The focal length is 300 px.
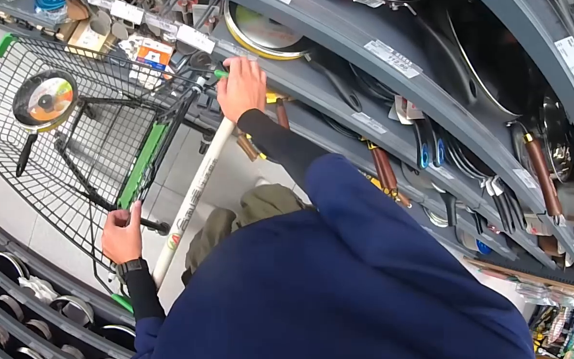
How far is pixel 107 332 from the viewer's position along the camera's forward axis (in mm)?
1163

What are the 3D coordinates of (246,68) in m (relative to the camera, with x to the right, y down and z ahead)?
(-0.075, -0.212, 0.540)

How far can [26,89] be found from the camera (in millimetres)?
808

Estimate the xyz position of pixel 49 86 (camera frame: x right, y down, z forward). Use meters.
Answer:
(-0.912, -0.364, 0.846)

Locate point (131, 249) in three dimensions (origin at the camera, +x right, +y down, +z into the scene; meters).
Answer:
(-0.300, 0.139, 0.513)

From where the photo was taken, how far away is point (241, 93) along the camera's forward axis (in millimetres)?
528

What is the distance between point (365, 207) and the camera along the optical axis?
0.311 m

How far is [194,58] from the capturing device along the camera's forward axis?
111.9cm

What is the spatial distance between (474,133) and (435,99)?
12.5 centimetres

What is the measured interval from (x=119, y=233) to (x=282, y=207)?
365 mm

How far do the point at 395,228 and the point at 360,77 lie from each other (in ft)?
1.800

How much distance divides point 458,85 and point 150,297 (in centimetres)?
64.5

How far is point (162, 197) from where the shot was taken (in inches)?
57.30

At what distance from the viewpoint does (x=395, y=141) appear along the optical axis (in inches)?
31.12

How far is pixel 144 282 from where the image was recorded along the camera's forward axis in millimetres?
497

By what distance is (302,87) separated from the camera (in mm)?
710

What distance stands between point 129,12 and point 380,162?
865mm
